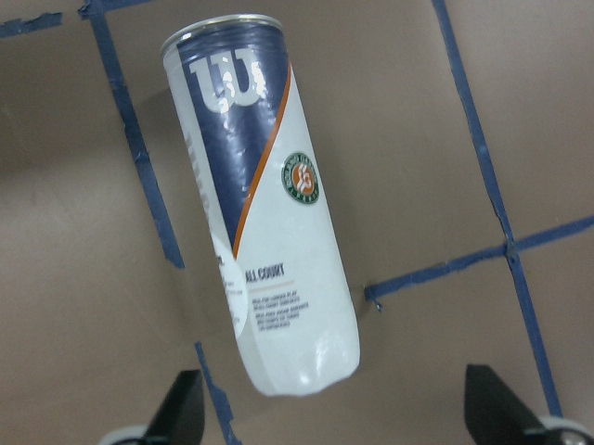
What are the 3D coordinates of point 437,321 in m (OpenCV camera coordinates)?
(0.100, 0.075, 0.317)

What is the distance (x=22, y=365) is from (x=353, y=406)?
8.82 inches

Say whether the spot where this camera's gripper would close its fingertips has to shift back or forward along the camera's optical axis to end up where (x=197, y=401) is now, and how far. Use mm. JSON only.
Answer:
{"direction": "back", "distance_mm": 23}

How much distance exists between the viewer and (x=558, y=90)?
1.089ft

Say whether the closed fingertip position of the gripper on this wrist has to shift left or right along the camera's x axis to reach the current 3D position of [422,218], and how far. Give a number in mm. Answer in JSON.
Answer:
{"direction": "right", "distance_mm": 78}

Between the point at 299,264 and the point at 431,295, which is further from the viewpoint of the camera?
the point at 431,295

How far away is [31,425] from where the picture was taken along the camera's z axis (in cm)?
27.8

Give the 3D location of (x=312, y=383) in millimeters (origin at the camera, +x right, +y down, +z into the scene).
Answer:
(5, 91, 237)

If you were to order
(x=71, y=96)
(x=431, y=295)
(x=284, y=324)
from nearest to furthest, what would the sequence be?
1. (x=284, y=324)
2. (x=71, y=96)
3. (x=431, y=295)

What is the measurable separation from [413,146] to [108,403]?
0.909ft

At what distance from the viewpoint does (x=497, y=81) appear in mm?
325

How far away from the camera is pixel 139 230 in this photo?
0.945ft

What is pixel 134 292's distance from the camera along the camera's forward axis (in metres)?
0.29

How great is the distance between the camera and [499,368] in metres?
0.32

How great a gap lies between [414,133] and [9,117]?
0.28 m

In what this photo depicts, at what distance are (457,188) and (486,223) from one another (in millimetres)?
35

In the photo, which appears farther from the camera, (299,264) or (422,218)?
(422,218)

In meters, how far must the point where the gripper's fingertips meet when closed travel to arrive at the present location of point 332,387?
0.16

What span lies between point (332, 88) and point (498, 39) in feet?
0.45

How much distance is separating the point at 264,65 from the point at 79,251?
173 mm

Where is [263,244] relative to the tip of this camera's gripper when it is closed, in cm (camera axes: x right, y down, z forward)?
(-3.2, -4.7, 7.0)

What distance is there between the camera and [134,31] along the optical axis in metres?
0.29

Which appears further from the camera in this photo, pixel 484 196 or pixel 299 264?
pixel 484 196

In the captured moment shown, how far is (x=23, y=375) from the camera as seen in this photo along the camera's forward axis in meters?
0.28

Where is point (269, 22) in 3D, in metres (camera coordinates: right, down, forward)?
(-0.018, -0.107, 0.232)

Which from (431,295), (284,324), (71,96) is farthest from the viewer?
(431,295)

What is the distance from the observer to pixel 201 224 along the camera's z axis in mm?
294
